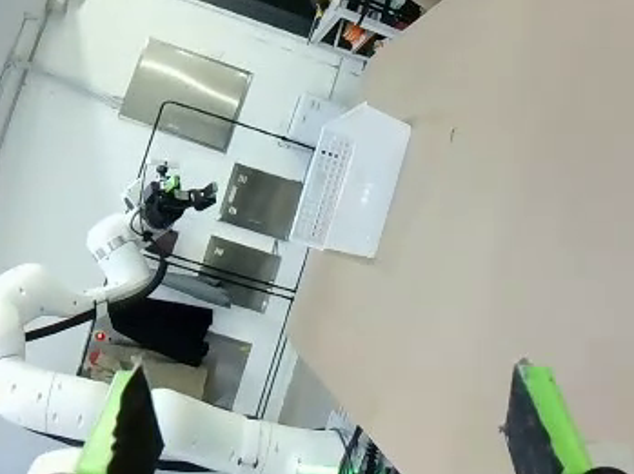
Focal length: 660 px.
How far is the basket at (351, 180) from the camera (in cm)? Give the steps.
Physical size ≈ 19.4 cm
Edge pixels: (330, 249), (373, 108)
Apparent size = √((373 - 330)² + (249 - 108)²) = 147 px
Depth = focal length × physical size / apparent size = 660 × 19.4 / 147 = 87.1 cm
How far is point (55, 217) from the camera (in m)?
4.043
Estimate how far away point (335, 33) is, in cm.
362.7
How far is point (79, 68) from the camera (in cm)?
407.8
